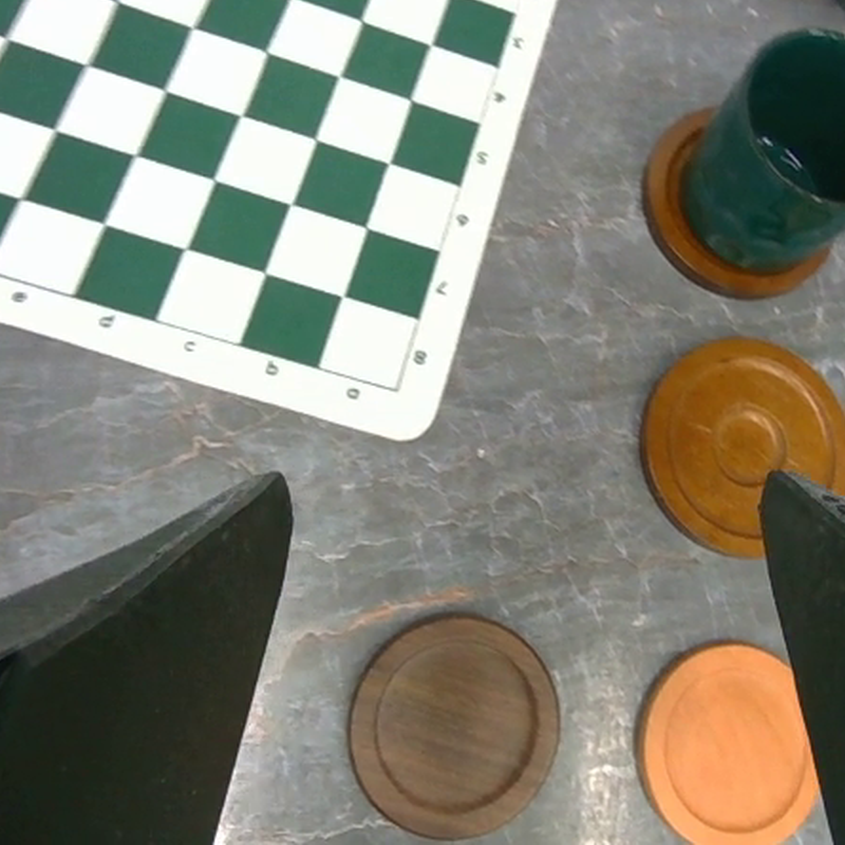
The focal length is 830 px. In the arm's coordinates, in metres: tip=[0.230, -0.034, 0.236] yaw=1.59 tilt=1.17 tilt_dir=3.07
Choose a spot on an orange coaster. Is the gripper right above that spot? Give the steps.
Orange coaster: pixel (726, 751)
Where the gripper would land: (425, 572)
Offset right in the picture ≈ 0.136 m
Offset up in the picture ≈ -0.078 m
Picture right, in the arm's axes = (cos(yaw), sin(yaw)) = (cos(1.59), sin(1.59)) = (-0.019, 1.000)
Picture up, in the arm's axes = (-sin(yaw), cos(yaw)) = (-1.000, -0.019)
Move = offset right × picture right + offset up × picture up = 0.136 × (-0.019, 1.000) + (-0.078) × (-1.000, -0.019) = (0.075, 0.137) m
Target = tip + move = (0.230, -0.034) + (0.075, 0.137) = (0.305, 0.103) m
Distance to move = √(0.075² + 0.137²) = 0.156 m
Lined up (within 0.02 m)? 0.156 ≥ 0.02, so no
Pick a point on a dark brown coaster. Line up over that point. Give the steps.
Dark brown coaster: pixel (458, 716)
Where the gripper would land: (425, 572)
Offset right in the picture ≈ 0.015 m
Offset up in the picture ≈ -0.060 m
Picture right, in the arm's axes = (cos(yaw), sin(yaw)) = (cos(1.59), sin(1.59)) = (-0.019, 1.000)
Picture up, in the arm's axes = (-sin(yaw), cos(yaw)) = (-1.000, -0.019)
Move = offset right × picture right + offset up × picture up = 0.015 × (-0.019, 1.000) + (-0.060) × (-1.000, -0.019) = (0.060, 0.016) m
Target = tip + move = (0.230, -0.034) + (0.060, 0.016) = (0.290, -0.018) m
Distance to move = √(0.060² + 0.016²) = 0.062 m
Lined up to begin with (within 0.02 m)? 0.062 ≥ 0.02, so no
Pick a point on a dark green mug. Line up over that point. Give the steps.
Dark green mug: pixel (815, 147)
Where the gripper would land: (425, 572)
Offset right in the picture ≈ 0.190 m
Offset up in the picture ≈ 0.214 m
Picture right, in the arm's axes = (cos(yaw), sin(yaw)) = (cos(1.59), sin(1.59)) = (-0.019, 1.000)
Picture up, in the arm's axes = (-sin(yaw), cos(yaw)) = (-1.000, -0.019)
Move = offset right × picture right + offset up × picture up = 0.190 × (-0.019, 1.000) + 0.214 × (-1.000, -0.019) = (-0.218, 0.186) m
Target = tip + move = (0.230, -0.034) + (-0.218, 0.186) = (0.012, 0.152) m
Distance to move = √((-0.218)² + 0.186²) = 0.287 m
Lined up to begin with (within 0.02 m)? 0.287 ≥ 0.02, so no
